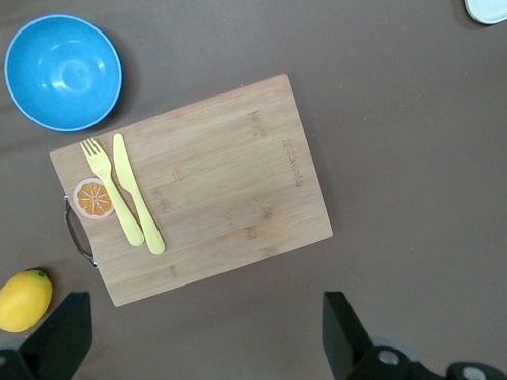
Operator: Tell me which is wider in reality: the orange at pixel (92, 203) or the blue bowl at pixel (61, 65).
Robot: blue bowl
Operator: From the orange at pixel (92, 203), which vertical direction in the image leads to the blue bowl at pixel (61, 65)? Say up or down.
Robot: up
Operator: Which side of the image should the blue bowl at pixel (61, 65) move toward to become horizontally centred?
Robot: right
